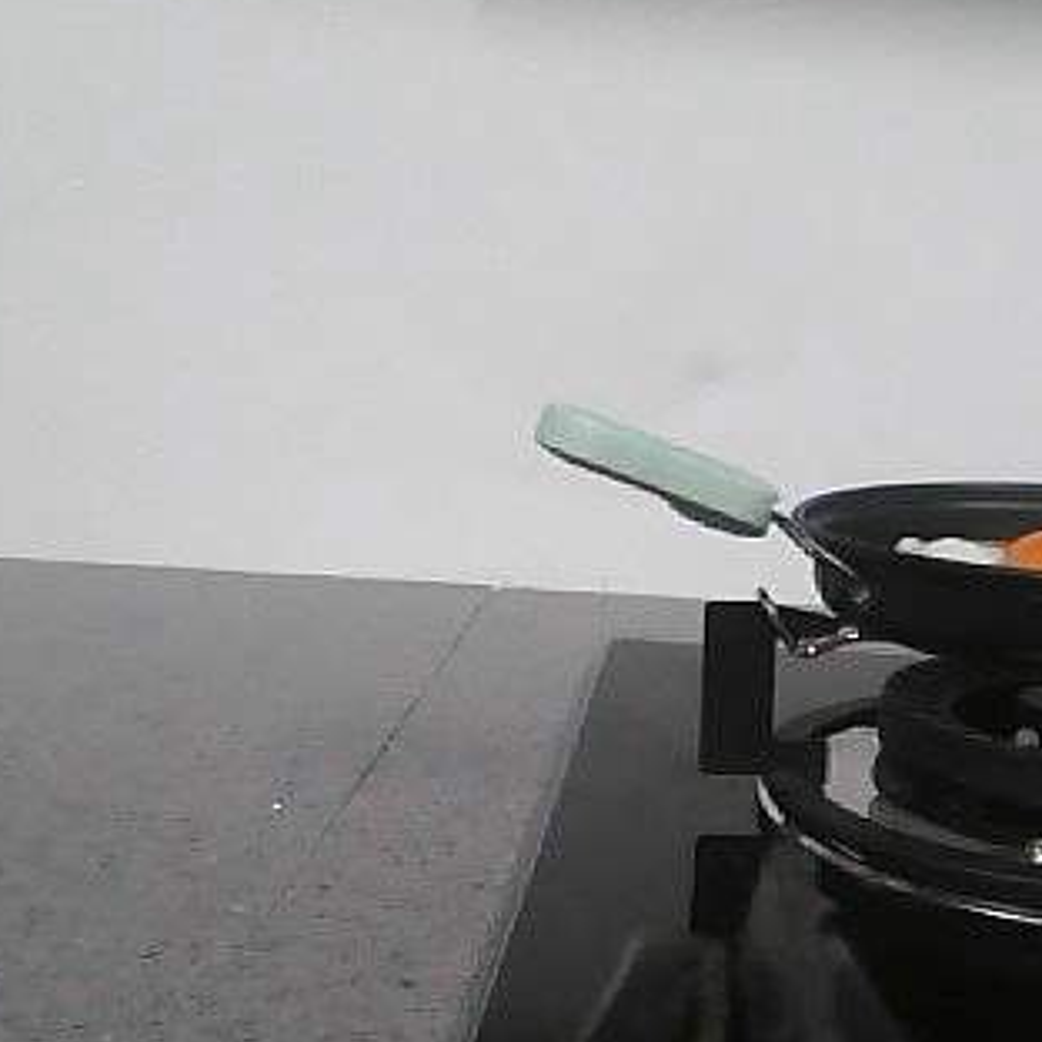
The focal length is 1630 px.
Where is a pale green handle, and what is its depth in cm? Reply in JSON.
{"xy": [726, 499], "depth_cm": 40.3}
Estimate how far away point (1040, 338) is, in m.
0.705
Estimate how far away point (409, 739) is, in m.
0.523
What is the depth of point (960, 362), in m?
0.708
